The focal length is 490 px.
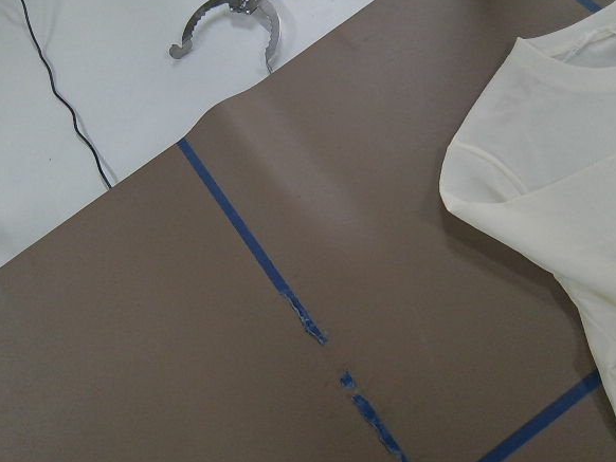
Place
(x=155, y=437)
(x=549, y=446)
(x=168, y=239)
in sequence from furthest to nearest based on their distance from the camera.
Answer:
1. (x=168, y=239)
2. (x=155, y=437)
3. (x=549, y=446)

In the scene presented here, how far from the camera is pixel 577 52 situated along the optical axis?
1.483 feet

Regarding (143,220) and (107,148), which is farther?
(107,148)

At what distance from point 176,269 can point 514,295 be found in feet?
0.980

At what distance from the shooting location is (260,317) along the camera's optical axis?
43.2cm

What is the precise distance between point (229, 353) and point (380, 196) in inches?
7.60

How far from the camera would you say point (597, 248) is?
0.394m

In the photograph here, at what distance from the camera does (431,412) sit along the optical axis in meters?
0.380

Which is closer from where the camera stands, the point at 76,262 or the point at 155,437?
the point at 155,437

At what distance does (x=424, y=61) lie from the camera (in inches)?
18.89

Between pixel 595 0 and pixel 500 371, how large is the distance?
14.41 inches

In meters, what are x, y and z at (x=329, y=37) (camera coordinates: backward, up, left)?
(-0.510, 0.201, -0.023)

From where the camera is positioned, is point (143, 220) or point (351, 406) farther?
point (143, 220)

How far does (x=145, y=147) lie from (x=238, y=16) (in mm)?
223

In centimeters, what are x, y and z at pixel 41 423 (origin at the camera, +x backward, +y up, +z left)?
(-44.2, -17.1, 23.7)

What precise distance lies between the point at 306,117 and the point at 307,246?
13.3cm

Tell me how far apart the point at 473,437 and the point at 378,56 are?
357mm

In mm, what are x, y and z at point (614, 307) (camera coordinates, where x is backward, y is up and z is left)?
(-375, -59, -237)

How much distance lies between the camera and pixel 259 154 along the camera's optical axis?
0.482 meters

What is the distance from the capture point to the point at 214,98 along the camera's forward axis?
0.640 metres

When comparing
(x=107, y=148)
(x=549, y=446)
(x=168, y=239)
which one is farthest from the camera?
(x=107, y=148)

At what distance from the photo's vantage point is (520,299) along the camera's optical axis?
39.4 cm

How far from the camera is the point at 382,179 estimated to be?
0.451 metres
